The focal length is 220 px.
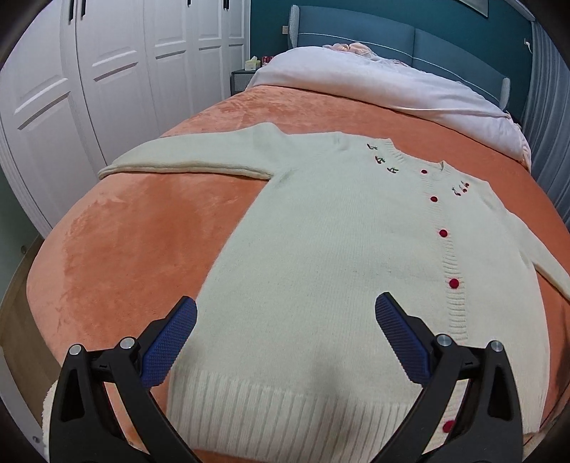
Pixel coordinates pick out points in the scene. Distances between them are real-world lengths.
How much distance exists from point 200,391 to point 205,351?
35 millimetres

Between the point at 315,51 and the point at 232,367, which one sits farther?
the point at 315,51

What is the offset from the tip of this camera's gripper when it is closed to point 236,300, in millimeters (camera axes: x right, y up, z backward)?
(-40, -23, -44)

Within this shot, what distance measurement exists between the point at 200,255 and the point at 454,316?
268 millimetres

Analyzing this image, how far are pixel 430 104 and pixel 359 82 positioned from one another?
0.32 metres

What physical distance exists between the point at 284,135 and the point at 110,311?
0.38m

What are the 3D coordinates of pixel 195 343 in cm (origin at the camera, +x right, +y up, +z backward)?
(-7.1, -9.0, -14.8)

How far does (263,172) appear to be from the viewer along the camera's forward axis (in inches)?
11.85

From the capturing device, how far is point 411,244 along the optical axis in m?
0.23

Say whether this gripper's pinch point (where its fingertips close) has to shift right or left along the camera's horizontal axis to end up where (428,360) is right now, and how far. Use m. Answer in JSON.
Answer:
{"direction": "right", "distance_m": 0.051}

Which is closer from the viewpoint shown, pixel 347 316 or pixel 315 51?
pixel 347 316

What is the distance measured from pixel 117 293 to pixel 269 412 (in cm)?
18.1

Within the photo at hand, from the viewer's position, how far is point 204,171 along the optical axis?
0.31m

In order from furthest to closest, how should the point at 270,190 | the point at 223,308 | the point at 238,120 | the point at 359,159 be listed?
the point at 238,120 > the point at 359,159 > the point at 270,190 > the point at 223,308

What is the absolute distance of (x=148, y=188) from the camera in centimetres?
28.2

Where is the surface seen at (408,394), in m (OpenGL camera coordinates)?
(0.103, -0.136, -0.121)

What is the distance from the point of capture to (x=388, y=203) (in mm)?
273

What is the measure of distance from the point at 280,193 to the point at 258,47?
1.96 m

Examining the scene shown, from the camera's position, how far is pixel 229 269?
191 mm

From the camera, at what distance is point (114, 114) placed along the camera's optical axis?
2.183 ft

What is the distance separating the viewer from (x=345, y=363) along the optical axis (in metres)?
0.15

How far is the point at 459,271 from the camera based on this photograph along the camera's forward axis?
0.631 feet

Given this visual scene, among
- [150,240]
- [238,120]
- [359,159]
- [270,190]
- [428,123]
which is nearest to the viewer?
[150,240]

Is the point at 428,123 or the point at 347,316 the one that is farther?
the point at 428,123

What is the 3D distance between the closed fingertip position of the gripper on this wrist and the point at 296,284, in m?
0.06

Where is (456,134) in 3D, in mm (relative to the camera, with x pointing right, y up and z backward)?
(756, 426, -658)

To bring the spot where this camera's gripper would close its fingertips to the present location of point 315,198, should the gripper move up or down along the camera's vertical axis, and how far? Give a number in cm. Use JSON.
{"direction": "up", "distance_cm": 7.6}
